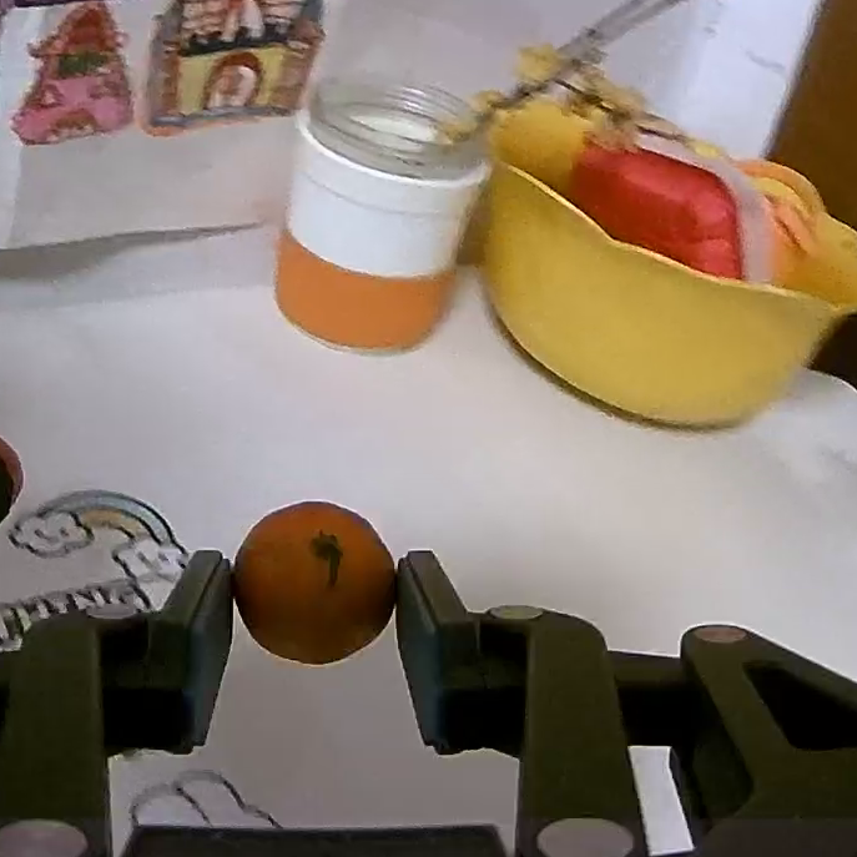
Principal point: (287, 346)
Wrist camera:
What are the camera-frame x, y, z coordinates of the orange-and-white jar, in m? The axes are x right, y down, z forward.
[0.031, -0.074, 0.363]

